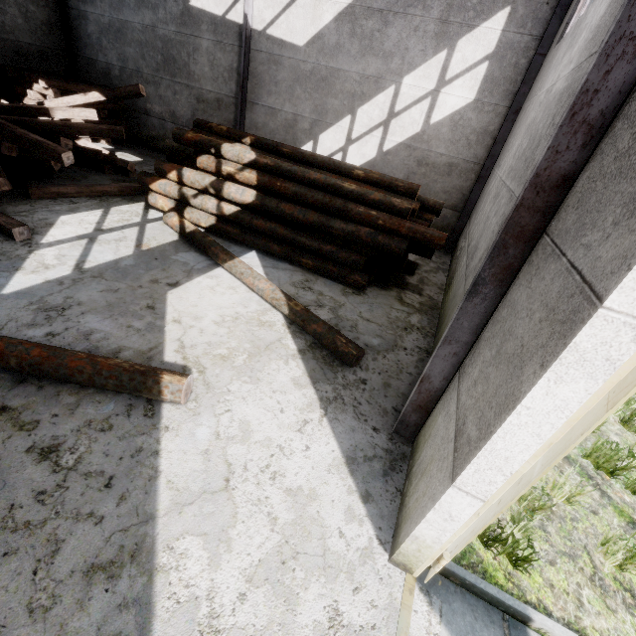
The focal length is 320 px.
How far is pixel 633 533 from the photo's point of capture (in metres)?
3.15

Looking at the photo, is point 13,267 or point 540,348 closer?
point 540,348

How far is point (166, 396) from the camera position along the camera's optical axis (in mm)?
3207

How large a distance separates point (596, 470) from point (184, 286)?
6323 mm

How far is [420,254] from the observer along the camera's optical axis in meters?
6.28

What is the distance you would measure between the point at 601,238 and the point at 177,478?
3.34 meters

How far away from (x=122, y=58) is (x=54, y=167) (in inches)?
296

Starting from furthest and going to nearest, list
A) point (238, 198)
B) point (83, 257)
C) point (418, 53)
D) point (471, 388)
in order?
point (418, 53)
point (238, 198)
point (83, 257)
point (471, 388)

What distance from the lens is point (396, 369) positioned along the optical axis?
465cm

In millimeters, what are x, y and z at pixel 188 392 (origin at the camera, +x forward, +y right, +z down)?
(3424, -1396, 797)

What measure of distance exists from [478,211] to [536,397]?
712 cm

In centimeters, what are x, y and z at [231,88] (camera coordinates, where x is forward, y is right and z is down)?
(1050, -287, -756)

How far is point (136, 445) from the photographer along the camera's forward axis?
2.93 meters

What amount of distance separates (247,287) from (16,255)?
3549 millimetres

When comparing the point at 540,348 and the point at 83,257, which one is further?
the point at 83,257

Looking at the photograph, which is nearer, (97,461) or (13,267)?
(97,461)

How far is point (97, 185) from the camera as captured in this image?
7.60 metres

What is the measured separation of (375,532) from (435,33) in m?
10.6

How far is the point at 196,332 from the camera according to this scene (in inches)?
173

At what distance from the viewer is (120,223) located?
670cm

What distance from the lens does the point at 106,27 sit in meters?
11.3

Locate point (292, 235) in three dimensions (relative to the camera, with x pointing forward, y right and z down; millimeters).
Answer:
(6582, -525, -1717)

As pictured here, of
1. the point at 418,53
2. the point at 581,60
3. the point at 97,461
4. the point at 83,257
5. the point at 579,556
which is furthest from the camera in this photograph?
the point at 418,53
